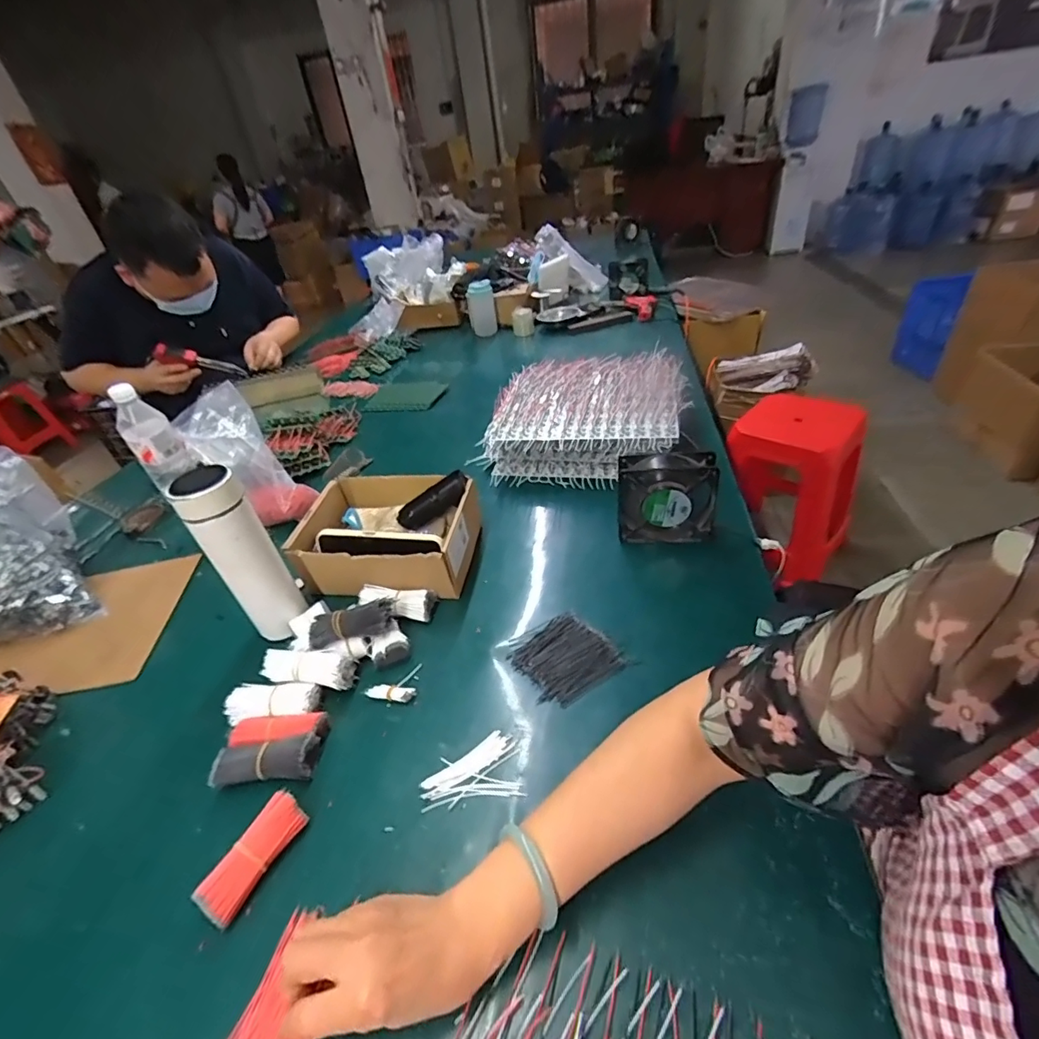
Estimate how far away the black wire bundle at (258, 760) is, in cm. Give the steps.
Edges: (212, 766), (319, 755)
True size ≈ 10.5 cm
Size in the image = √((319 − 212)² + (766 − 755)²) = 108 px
Focal length ≈ 500 px
Depth = focal length × true size ÷ size in the image = 500 × 10.5 ÷ 108 = 48.6 cm
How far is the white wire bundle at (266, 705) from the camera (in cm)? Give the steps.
Edges: (223, 708), (320, 689)
True size ≈ 10.7 cm
Size in the image = √((320 − 223)² + (708 − 689)²) = 99 px
Depth = focal length × true size ÷ size in the image = 500 × 10.7 ÷ 99 = 54.0 cm
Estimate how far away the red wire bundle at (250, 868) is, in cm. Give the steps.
Edges: (295, 799), (205, 916)
True size ≈ 12.4 cm
Size in the image = √((295 − 205)² + (916 − 799)²) = 148 px
Depth = focal length × true size ÷ size in the image = 500 × 12.4 ÷ 148 = 41.9 cm
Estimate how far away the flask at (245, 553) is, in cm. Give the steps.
Edges: (180, 475), (290, 637)
True size ≈ 22.7 cm
Size in the image = √((290 − 180)² + (637 − 475)²) = 196 px
Depth = focal length × true size ÷ size in the image = 500 × 22.7 ÷ 196 = 57.9 cm
